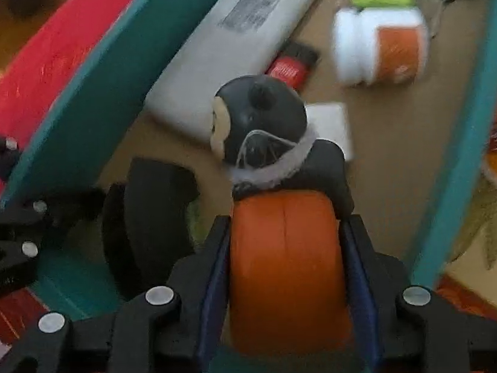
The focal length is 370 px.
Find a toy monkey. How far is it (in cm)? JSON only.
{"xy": [289, 191], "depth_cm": 12.0}
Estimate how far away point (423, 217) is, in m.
0.178
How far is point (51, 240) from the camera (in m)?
0.177
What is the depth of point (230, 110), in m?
0.121
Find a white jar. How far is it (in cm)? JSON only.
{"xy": [376, 44], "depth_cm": 18.0}
